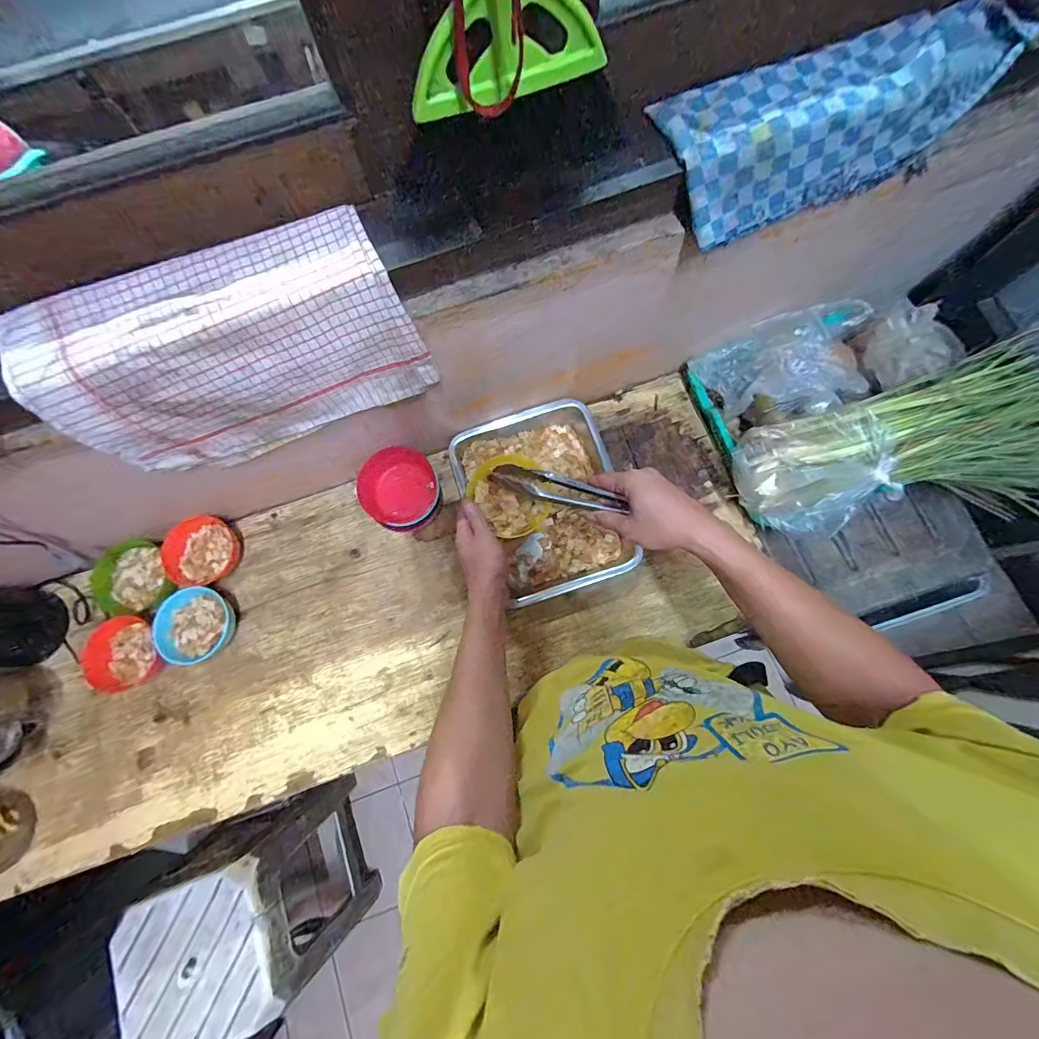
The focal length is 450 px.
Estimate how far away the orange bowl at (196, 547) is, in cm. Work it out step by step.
Edges: (159, 550), (244, 550)
Physical size ≈ 13.7 cm
Size in the image = 244 - 159 = 85 px
Depth = focal length × physical size / size in the image = 450 × 13.7 / 85 = 72.5 cm
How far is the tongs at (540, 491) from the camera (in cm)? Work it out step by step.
Edges: (490, 472), (630, 509)
Physical size ≈ 17.8 cm
Size in the image = √((630 - 490)² + (509 - 472)²) = 145 px
Depth = focal length × physical size / size in the image = 450 × 17.8 / 145 = 55.2 cm
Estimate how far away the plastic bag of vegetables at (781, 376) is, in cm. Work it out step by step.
Edges: (691, 385), (873, 311)
Physical size ≈ 31.7 cm
Size in the image = √((873 - 691)² + (385 - 311)²) = 196 px
Depth = focal length × physical size / size in the image = 450 × 31.7 / 196 = 72.8 cm
